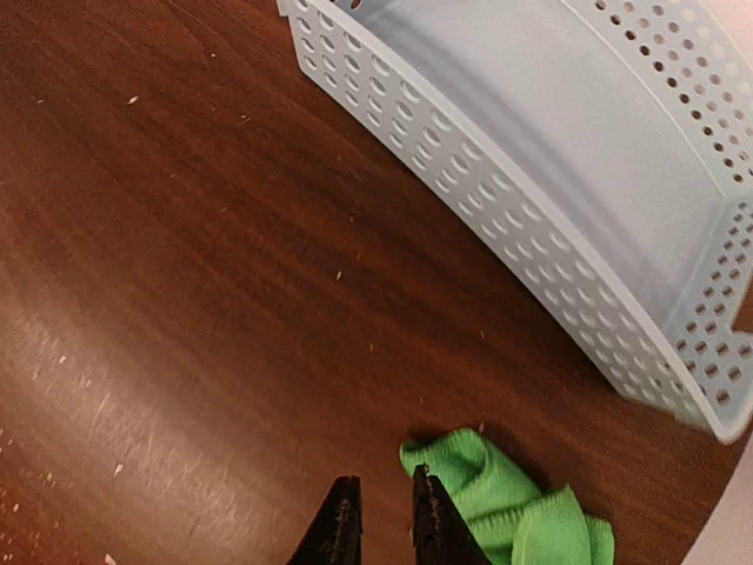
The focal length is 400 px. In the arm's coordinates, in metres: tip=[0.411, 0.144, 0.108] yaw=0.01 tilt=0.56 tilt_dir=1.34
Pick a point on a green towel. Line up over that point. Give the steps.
Green towel: at (521, 526)
Going straight down, the gripper lands at: (359, 418)
Gap right in the image ≈ 0.070 m
Gap up in the image ≈ -0.053 m
Image right, in the arm's axes = (cos(yaw), sin(yaw)) = (cos(0.01), sin(0.01)) = (1.000, 0.010)
Image up, in the arm's axes = (-sin(yaw), cos(yaw)) = (-0.010, 1.000)
Move = gap right × image right + gap up × image up = 0.070 × (1.000, 0.010) + (-0.053) × (-0.010, 1.000) = (0.071, -0.052) m
Goal = tip + move = (0.411, 0.144) + (0.071, -0.052) = (0.482, 0.092) m
Length of the move = √(0.071² + (-0.052)²) = 0.088 m
Lined up before the move (within 0.02 m)? 0.088 ≥ 0.02, so no
